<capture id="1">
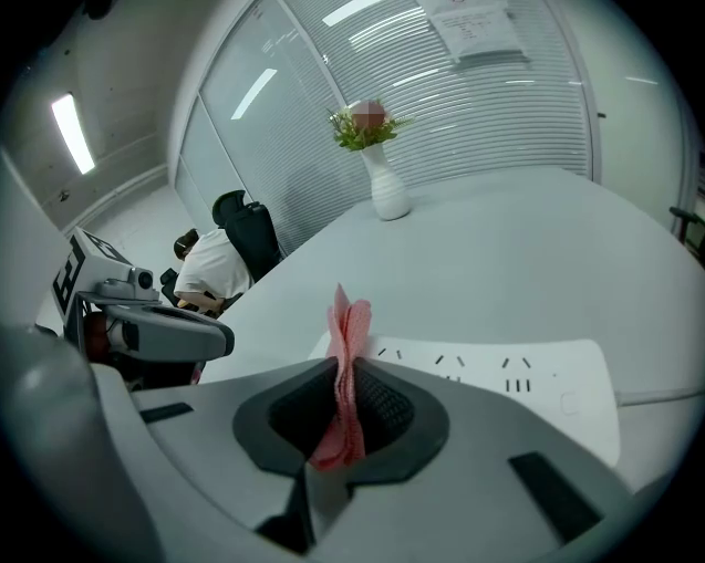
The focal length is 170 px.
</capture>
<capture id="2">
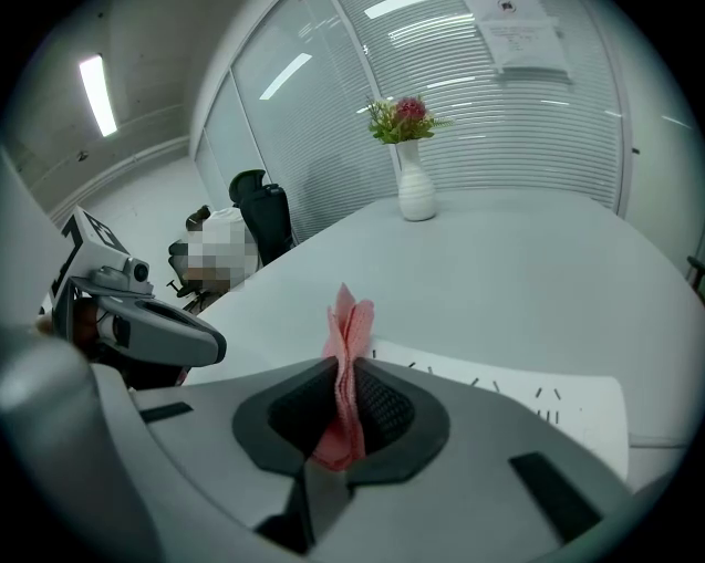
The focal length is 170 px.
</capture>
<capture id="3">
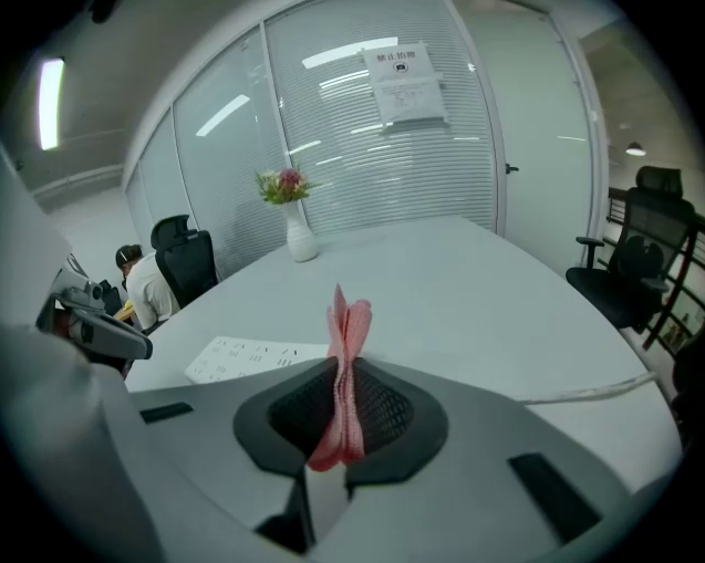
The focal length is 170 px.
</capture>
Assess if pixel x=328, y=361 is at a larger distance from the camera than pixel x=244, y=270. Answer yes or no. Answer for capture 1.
no

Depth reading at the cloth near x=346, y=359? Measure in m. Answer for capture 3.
approximately 0.100 metres

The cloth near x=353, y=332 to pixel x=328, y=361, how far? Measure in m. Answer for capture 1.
approximately 0.024 metres

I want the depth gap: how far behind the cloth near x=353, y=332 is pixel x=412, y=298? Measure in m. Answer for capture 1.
approximately 0.094 metres

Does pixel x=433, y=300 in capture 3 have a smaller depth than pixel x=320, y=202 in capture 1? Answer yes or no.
yes

